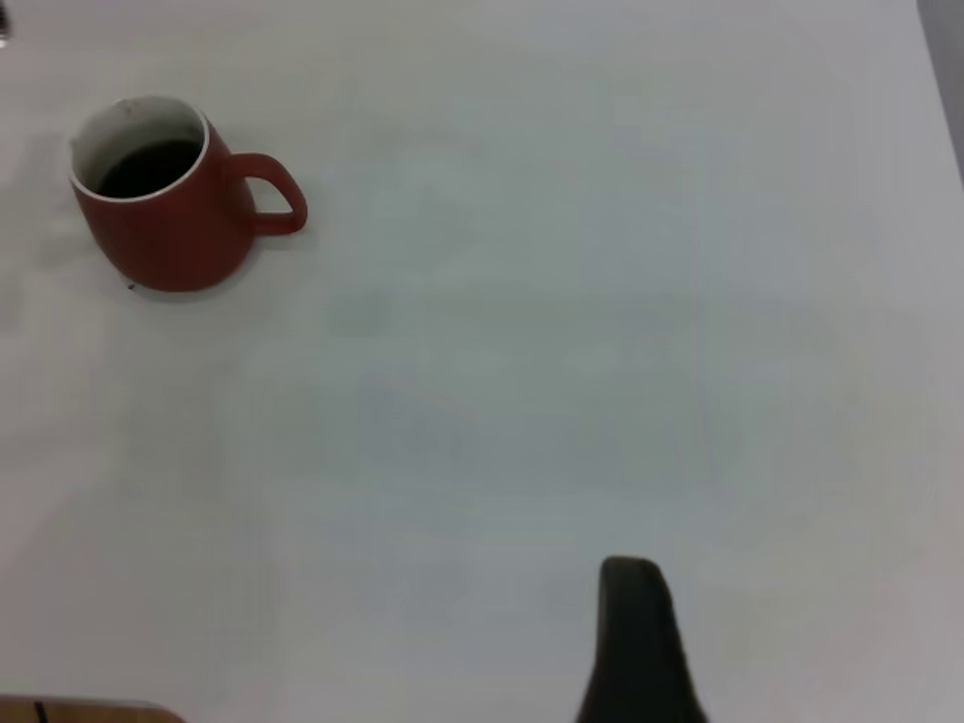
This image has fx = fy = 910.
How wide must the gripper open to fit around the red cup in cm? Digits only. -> 9.4
